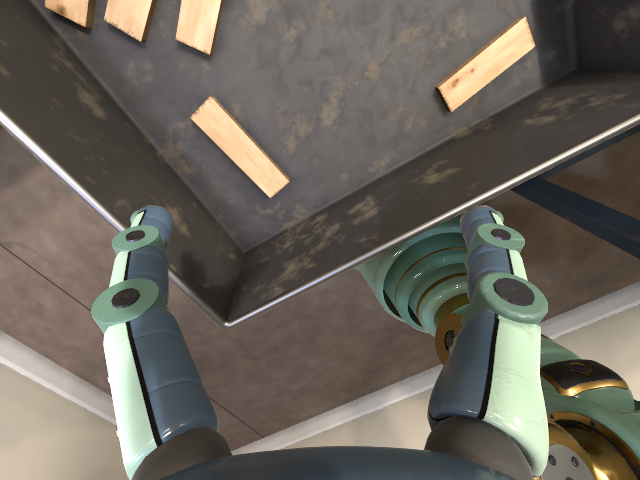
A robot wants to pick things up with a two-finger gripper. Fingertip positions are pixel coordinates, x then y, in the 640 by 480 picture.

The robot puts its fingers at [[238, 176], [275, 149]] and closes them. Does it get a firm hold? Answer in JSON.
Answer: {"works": true}

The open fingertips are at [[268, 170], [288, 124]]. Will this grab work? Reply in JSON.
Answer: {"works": false, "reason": "finger_hits_object"}

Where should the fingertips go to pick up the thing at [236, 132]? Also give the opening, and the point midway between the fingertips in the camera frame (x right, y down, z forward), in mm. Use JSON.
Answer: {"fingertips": [[229, 163], [259, 135]], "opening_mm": 67, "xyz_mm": [-122, -146, 478]}

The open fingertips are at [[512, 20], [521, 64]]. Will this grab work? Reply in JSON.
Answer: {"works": false, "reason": "off_balance"}

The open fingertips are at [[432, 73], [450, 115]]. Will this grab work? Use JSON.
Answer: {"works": false, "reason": "off_balance"}

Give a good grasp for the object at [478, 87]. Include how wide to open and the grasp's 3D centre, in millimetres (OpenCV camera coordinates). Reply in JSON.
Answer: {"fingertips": [[472, 46], [490, 86]], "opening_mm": 69, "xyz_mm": [247, -263, 450]}

